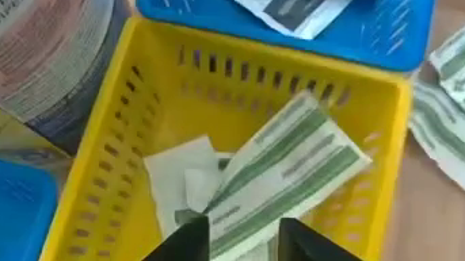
(1) Determine which is closer to the fingertips between the blue bin located at (377, 33) and the yellow plastic bin located at (197, 83).
a. the blue bin
b. the yellow plastic bin
Solution: b
